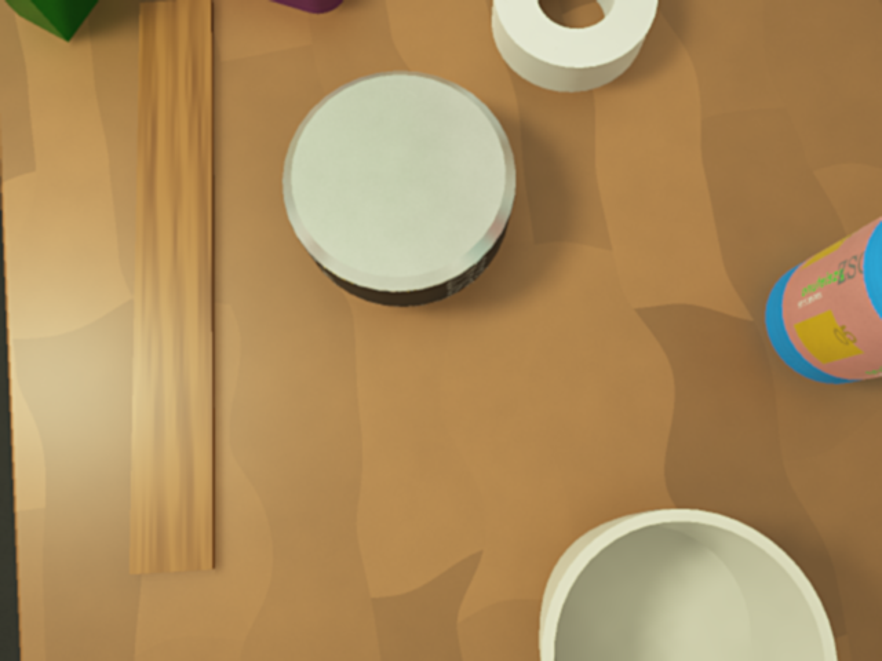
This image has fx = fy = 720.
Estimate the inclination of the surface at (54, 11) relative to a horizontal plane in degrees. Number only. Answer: 90
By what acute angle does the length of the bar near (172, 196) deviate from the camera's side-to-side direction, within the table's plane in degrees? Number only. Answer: 87
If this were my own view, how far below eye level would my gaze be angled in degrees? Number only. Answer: 79
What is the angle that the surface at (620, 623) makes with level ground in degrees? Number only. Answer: 0
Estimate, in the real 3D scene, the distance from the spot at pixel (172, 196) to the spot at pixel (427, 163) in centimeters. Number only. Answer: 10.9
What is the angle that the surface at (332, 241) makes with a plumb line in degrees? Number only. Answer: 90
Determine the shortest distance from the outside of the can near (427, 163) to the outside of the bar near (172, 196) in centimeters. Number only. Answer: 3.5
